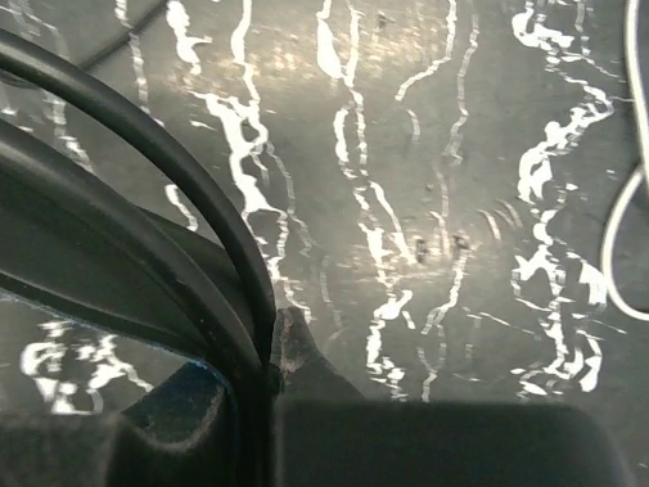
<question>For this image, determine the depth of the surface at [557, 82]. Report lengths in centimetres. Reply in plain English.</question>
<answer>Measured from the camera, the surface at [557, 82] is 29.3 centimeters away.</answer>
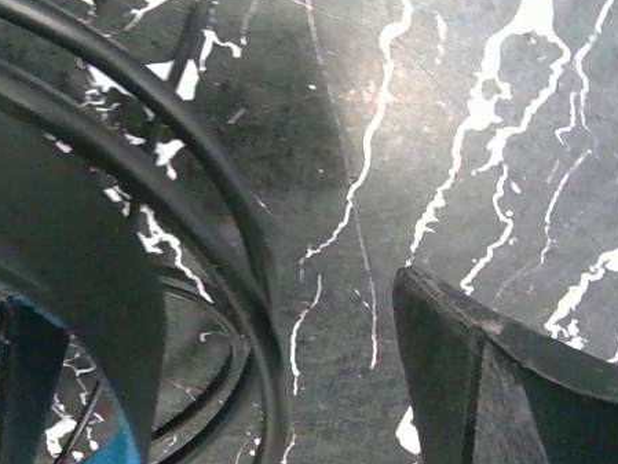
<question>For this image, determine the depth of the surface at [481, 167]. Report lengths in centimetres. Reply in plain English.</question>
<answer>Measured from the camera, the surface at [481, 167] is 18.2 centimeters away.</answer>
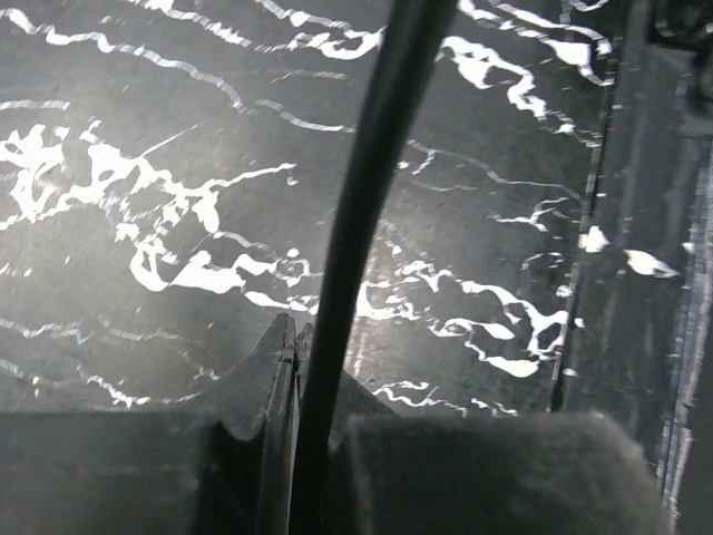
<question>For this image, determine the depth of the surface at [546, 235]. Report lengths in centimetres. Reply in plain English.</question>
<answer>Measured from the camera, the surface at [546, 235] is 26.5 centimeters away.</answer>
